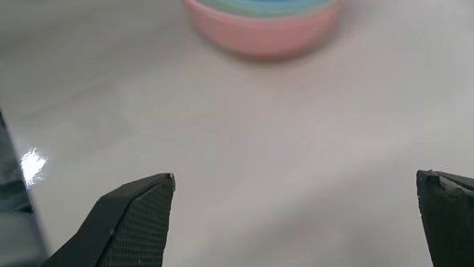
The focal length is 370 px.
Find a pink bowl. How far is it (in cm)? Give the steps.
Position in the image: (284, 35)
Edge pixels: (189, 13), (331, 27)
Apparent size = √((331 - 189)² + (27 - 13)²) = 143 px
Physical size ≈ 9.9 cm
Distance = focal length × physical size / apparent size = 370 × 9.9 / 143 = 25.6 cm
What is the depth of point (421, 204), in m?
0.100
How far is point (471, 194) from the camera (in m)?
0.077
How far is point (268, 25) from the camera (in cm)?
23.4
